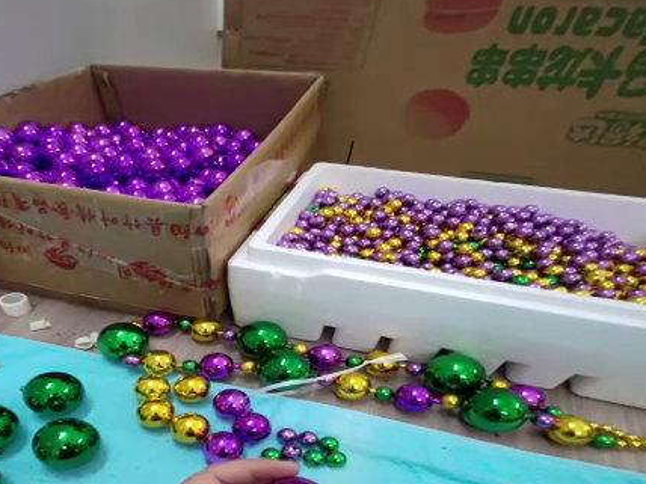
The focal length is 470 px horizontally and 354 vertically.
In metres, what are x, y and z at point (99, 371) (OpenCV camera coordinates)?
(-0.240, 0.177, 0.455)

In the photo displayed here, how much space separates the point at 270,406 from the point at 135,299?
9.31 inches

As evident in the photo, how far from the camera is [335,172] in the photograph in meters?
0.74

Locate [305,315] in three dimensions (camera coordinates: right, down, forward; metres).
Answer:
(-0.019, 0.108, 0.539)

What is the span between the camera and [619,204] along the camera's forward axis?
744 mm

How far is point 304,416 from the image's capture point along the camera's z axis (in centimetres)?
44.3

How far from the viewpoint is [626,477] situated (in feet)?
1.41

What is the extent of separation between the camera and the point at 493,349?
20.53 inches

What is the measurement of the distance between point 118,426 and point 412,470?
11.11 inches

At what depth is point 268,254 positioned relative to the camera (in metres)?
0.50

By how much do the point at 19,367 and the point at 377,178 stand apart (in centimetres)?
57.6

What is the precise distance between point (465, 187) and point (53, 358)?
61.1 centimetres

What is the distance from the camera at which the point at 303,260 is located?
50.0 cm

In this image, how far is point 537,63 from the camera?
2.710 feet

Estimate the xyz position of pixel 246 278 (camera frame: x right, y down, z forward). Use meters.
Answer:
(-0.081, 0.050, 0.511)

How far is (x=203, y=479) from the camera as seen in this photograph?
19.2 centimetres
